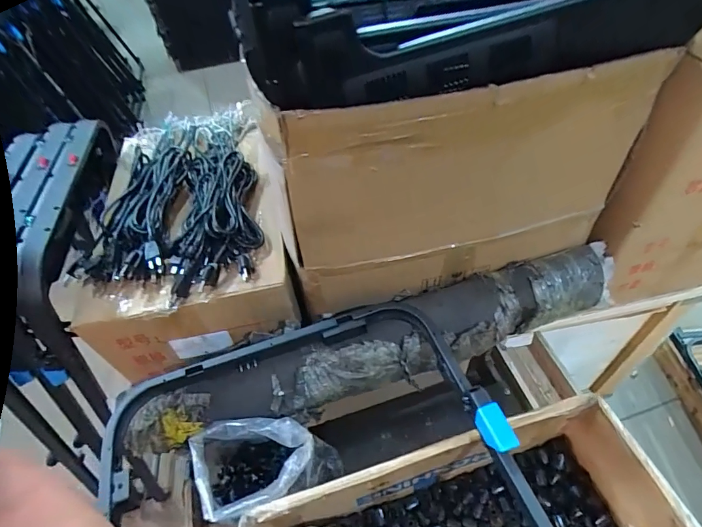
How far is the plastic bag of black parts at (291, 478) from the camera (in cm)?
63.5
